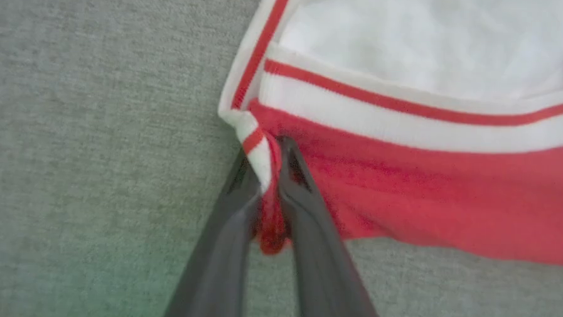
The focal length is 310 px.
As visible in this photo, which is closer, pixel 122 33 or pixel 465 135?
pixel 122 33

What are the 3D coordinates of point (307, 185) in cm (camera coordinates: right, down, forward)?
(0.7, 0.7, 8.8)

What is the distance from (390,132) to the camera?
0.11m

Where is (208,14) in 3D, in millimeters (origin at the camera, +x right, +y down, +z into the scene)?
(-24, -48, 97)

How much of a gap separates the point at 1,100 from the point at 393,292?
14.6 centimetres

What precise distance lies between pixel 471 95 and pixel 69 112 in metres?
0.14

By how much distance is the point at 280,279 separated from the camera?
10.6 centimetres

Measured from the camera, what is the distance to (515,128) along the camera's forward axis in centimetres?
11.6

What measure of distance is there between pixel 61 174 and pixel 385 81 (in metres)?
0.11

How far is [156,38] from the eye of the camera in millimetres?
94

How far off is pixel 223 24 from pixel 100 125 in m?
0.05

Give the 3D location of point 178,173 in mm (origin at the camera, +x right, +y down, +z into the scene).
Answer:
(-33, 5, 97)

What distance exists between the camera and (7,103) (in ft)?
0.29

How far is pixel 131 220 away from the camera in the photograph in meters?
0.10

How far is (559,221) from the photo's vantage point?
0.420 feet

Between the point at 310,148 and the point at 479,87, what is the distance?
2.60 inches

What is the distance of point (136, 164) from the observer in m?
0.10

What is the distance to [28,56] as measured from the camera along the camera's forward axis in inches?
3.44

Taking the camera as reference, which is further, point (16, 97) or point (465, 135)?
point (465, 135)

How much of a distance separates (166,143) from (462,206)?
0.362ft
